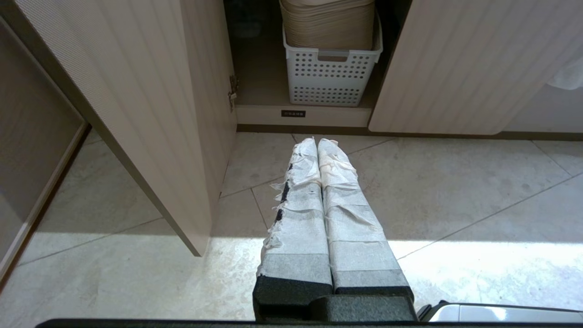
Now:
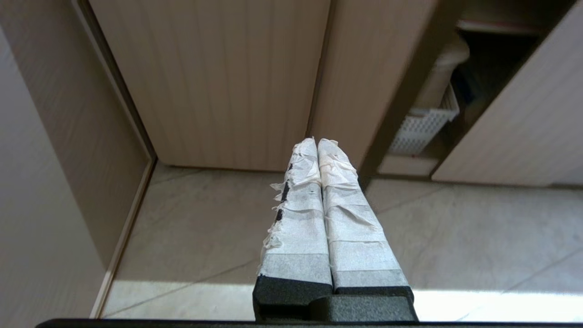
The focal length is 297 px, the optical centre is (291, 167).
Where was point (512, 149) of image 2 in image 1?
[443, 89]
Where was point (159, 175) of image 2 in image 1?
[93, 137]
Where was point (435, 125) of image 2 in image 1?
[361, 69]
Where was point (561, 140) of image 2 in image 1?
[493, 77]
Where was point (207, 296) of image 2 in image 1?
[122, 246]
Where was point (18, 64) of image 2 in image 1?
out of view
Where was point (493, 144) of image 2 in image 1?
[419, 85]
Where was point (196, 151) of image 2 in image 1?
hidden
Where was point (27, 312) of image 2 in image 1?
out of view
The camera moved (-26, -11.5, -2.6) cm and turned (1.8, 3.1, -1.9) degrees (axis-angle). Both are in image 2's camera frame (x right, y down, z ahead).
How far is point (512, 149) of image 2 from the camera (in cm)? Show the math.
Same point in image 1: (443, 89)
Lens distortion: small
Without the rotation = (443, 89) rotated by (-1.8, -3.1, 1.9) degrees = (424, 105)
Shift in x = 424 - 512 = -88 px
Pixels from centre = 424 - 291 = 133 px
Depth = (focal length * move right - pixels from centre * move ahead) / shift = (297 * (-26) - 133 * (-2.6)) / (-88) = (-7722 - (-345.8)) / (-88) = -7376.2 / (-88) = 83.8 cm
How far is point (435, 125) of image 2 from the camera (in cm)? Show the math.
Same point in image 1: (361, 69)
Lens distortion: small
Without the rotation = (361, 69) rotated by (-1.8, -3.1, 1.9) degrees = (347, 82)
Shift in x = 347 - 435 = -88 px
Pixels from centre = 347 - 291 = 56 px
Depth = (focal length * move right - pixels from centre * move ahead) / shift = (297 * (-26) - 56 * (-2.6)) / (-88) = (-7722 - (-145.6)) / (-88) = -7576.4 / (-88) = 86.1 cm
